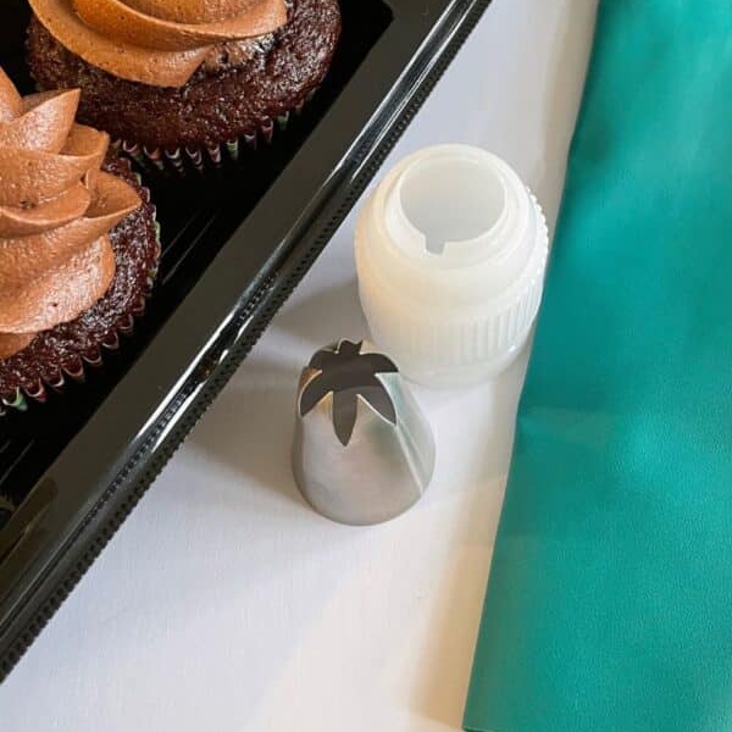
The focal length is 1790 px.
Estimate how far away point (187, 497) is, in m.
0.400
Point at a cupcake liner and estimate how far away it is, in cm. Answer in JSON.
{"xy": [209, 154], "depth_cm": 40.8}
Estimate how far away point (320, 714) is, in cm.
37.6
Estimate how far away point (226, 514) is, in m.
0.398
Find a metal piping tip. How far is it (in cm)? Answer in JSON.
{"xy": [359, 436], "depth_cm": 37.6}
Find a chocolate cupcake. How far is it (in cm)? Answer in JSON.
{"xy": [176, 3], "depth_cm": 38.3}
